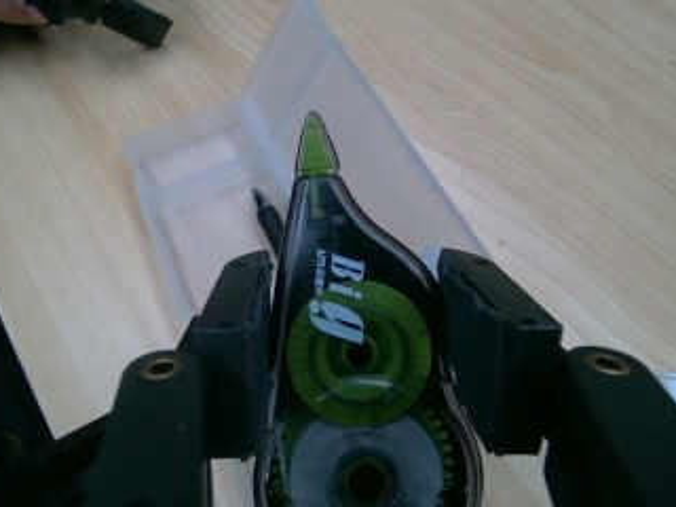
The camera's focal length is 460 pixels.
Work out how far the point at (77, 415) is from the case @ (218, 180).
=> Around 0.141 m
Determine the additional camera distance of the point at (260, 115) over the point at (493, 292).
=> Around 0.200 m
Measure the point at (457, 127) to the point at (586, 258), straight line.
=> Around 0.104 m
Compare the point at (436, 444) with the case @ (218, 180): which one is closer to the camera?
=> The point at (436, 444)
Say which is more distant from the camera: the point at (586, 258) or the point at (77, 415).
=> The point at (586, 258)
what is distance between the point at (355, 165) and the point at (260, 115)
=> Around 0.069 m
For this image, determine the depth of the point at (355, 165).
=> Around 0.269 m
